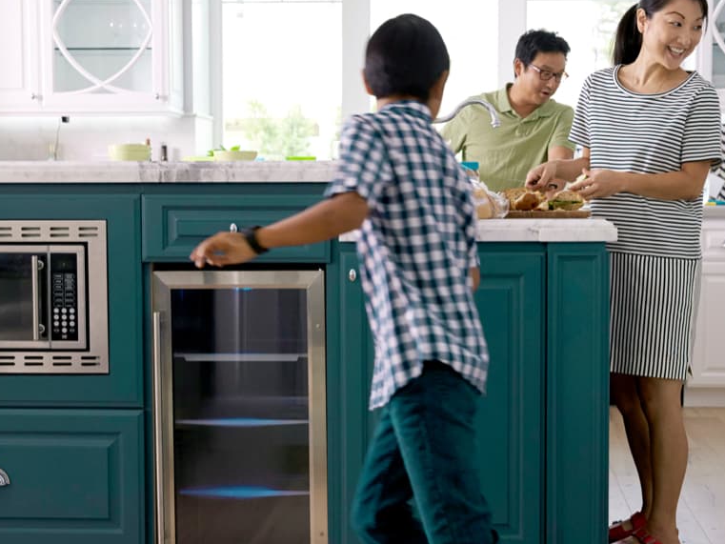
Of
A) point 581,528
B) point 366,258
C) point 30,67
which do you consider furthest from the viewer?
point 30,67

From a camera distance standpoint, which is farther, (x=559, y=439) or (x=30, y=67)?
(x=30, y=67)

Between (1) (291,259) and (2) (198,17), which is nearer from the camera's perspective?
(1) (291,259)

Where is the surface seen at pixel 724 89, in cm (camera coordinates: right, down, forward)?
(165, -83, 530)

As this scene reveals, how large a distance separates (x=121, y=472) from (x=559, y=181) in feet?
4.51

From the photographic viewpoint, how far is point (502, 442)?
8.79ft

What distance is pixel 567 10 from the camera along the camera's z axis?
19.3 feet

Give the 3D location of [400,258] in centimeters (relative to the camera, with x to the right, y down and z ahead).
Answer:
(6, -2, 186)

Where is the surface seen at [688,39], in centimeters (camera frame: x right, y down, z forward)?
(80, -57, 287)

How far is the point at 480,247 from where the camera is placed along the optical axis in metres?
2.67

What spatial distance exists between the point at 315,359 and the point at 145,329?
1.38 ft

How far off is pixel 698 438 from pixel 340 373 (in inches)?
90.8

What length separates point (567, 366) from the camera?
2.65 meters

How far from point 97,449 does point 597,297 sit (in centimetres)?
123

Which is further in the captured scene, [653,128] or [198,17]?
[198,17]

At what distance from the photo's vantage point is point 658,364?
9.75 ft

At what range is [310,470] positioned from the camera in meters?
2.77

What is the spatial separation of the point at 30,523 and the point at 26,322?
1.60 ft

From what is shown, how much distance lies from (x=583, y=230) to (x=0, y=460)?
4.89ft

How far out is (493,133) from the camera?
149 inches

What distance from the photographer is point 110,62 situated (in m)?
5.23

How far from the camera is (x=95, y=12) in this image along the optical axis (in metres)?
5.20

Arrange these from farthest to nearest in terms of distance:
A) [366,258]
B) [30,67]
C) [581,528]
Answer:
[30,67]
[581,528]
[366,258]
